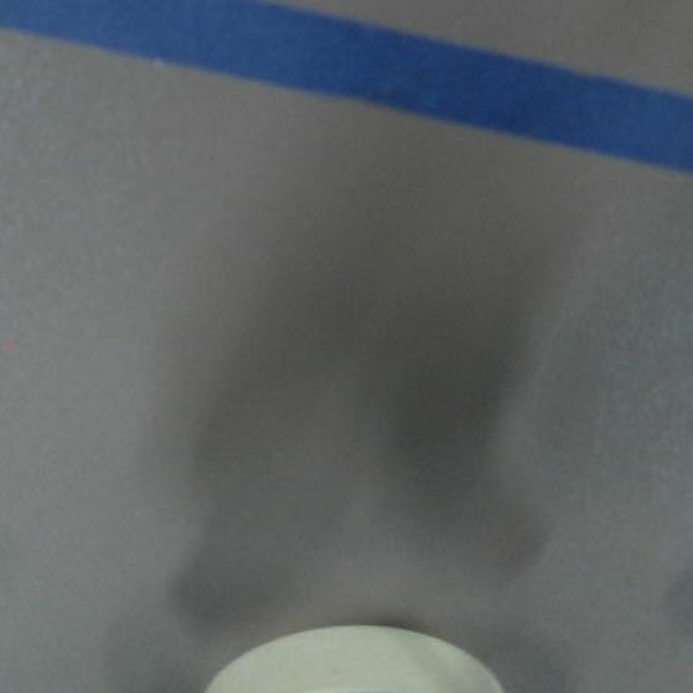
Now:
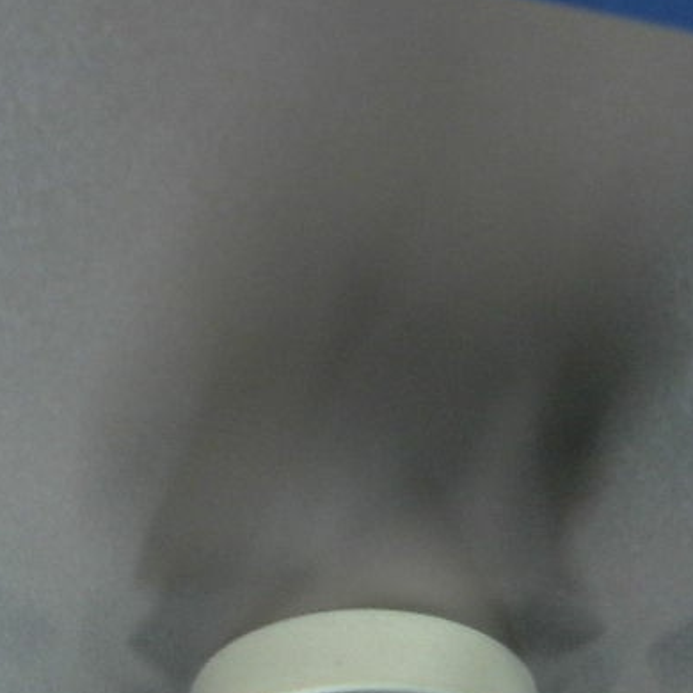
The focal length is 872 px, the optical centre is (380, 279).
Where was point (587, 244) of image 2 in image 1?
[553, 289]
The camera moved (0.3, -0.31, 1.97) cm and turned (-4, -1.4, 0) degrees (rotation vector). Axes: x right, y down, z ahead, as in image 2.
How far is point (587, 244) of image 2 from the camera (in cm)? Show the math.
In image 1: (553, 289)
Lens distortion: small
Corrected for the turn = (553, 289) rotated by (4, 1.4, 0) degrees = (576, 228)
Parallax in y = 228 - 244 = -16 px
Pixels from centre = 228 - 279 = -51 px
Depth = (focal length · move down - pixels from centre · move ahead) / parallax = (872 · (-0.31) - (-51) · 1.97) / (-16) = (-270.32 - (-100.47)) / (-16) = -169.85 / (-16) = 10.6 cm
